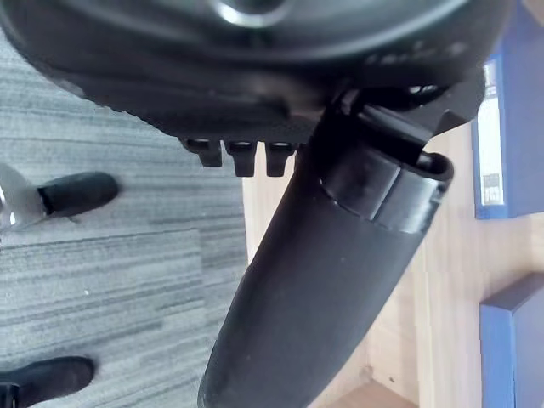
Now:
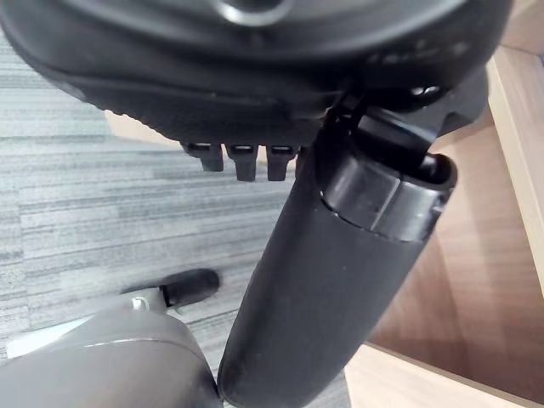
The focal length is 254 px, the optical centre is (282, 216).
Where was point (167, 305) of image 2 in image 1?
[48, 214]
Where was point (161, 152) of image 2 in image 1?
hidden
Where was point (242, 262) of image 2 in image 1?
[150, 184]
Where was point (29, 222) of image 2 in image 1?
out of view
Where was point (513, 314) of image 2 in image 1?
hidden
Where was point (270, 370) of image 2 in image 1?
moved
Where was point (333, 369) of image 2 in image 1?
on the gripper
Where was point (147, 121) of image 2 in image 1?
on the gripper
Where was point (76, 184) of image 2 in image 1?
out of view
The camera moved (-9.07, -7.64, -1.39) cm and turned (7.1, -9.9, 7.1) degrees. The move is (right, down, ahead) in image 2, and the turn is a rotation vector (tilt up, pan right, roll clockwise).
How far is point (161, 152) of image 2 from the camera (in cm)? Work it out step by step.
Same point in image 1: hidden, so can't triangulate
Depth by eye ≈ 57.6 cm
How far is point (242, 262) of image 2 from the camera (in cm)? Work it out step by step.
Same point in image 1: (150, 184)
Lens distortion: small
Without the rotation = (150, 184) rotated by (-7.1, 9.9, -7.1) degrees = (201, 229)
Parallax in x = 201 − 242 = -41 px
Pixels from centre = 201 − 282 = -81 px
Depth = (focal length × move right − pixels from centre × move ahead) / parallax = (254 × (-9.07) − (-81) × (-1.39)) / (-41) = (-2303.78 − 112.59) / (-41) = -2416.37 / (-41) = 58.9 cm
